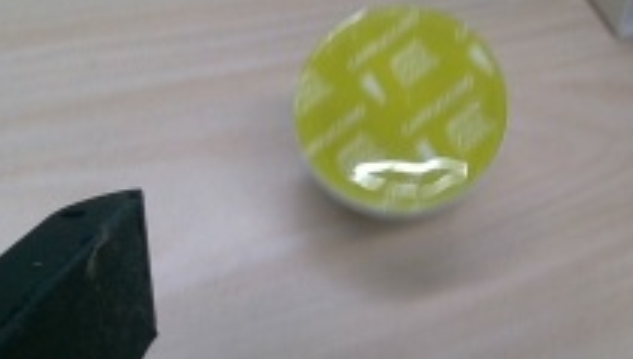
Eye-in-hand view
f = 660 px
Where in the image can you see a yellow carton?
I can't tell, because I don't see any yellow carton.
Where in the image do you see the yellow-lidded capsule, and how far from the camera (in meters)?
<405, 107>, 0.156 meters
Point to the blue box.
I can't tell, because I don't see any blue box.
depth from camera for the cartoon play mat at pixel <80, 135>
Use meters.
I can't find the cartoon play mat in this picture.
